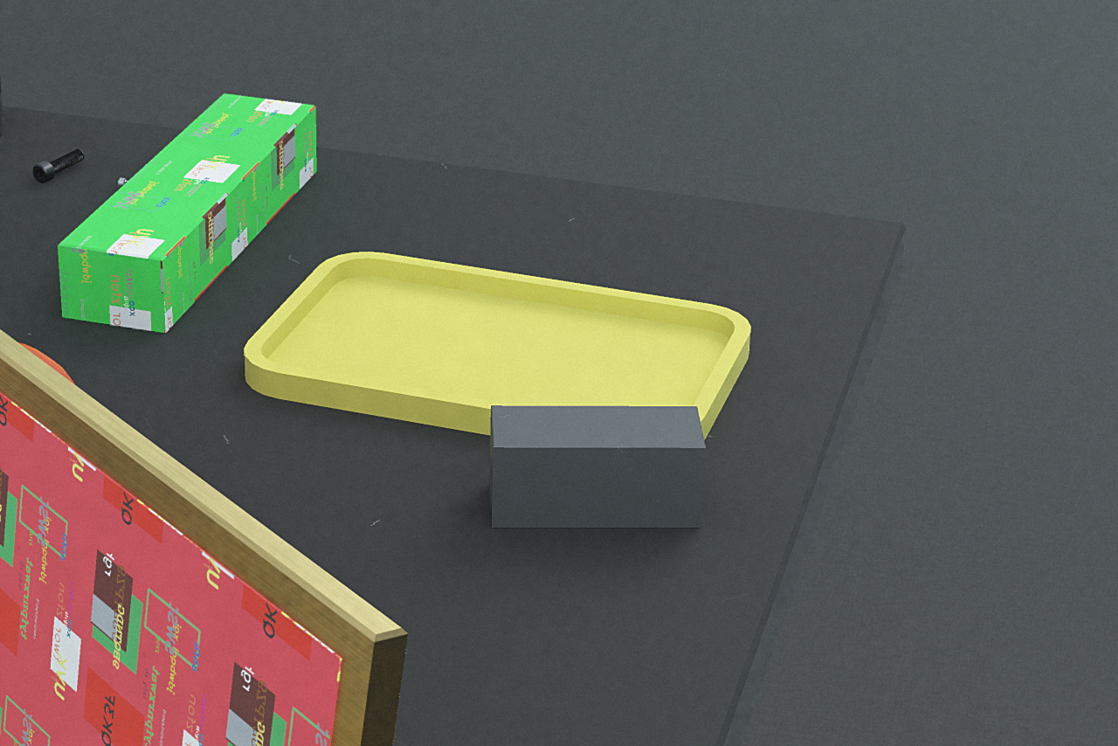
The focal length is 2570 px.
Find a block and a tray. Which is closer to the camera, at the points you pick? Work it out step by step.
Block: pixel (596, 466), depth ≈ 92.2 cm
Tray: pixel (487, 344), depth ≈ 105.7 cm
Depths: 92.2 < 105.7
Closer: block
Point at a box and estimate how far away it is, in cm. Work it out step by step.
Pixel: (187, 214)
Edges: (144, 167), (235, 258)
Apparent span = √((235 − 144)² + (258 − 167)²) = 129 px
Real span ≈ 5.7 cm
Distance from the camera = focal length × real span ÷ apparent span = 2570 × 5.7 ÷ 129 = 113.6 cm
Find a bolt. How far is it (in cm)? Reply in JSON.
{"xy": [56, 166], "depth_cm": 120.2}
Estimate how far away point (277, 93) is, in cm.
385.2
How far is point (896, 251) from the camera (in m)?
1.164
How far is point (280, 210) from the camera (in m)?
1.180
